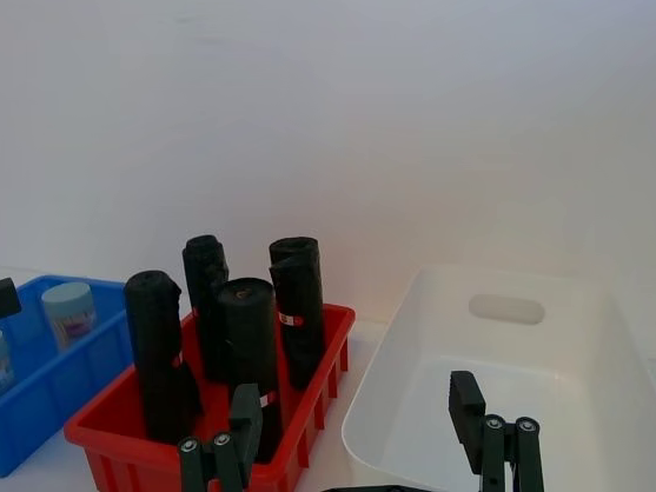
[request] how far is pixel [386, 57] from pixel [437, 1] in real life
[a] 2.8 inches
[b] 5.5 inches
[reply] a
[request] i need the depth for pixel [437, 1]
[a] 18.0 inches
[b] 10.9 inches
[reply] a
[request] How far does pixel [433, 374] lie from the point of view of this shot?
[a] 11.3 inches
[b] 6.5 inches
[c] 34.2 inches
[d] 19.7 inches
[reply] d
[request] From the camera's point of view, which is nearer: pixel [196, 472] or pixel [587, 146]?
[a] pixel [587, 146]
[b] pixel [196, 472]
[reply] b
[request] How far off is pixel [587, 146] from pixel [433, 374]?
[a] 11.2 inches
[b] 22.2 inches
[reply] a
